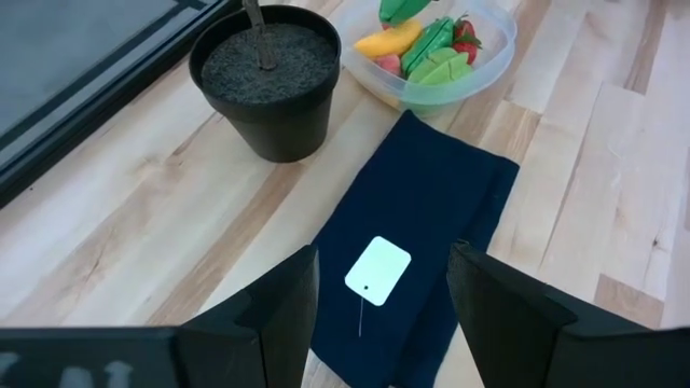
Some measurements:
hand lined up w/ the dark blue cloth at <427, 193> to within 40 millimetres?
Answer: No.
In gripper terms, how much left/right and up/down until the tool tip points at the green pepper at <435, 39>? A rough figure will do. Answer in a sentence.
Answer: Shift 81 millimetres to the right and 88 millimetres up.
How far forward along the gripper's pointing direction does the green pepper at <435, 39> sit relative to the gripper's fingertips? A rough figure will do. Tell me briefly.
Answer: 309 millimetres ahead.
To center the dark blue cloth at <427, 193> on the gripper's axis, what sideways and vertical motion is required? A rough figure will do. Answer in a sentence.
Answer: To center the dark blue cloth at <427, 193> on the tool axis, the gripper moves 59 millimetres to the right and 47 millimetres down.
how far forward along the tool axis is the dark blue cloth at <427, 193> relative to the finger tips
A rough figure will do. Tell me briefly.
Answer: About 196 millimetres along the axis.
